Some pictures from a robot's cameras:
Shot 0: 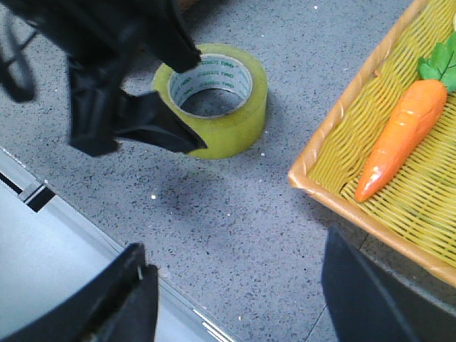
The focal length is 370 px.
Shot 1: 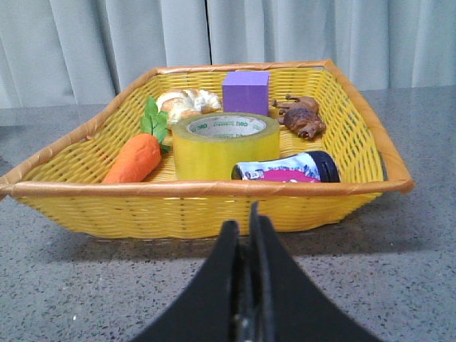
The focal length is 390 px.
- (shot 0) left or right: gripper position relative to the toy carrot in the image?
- Left.
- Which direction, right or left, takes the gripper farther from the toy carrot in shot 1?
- Right.
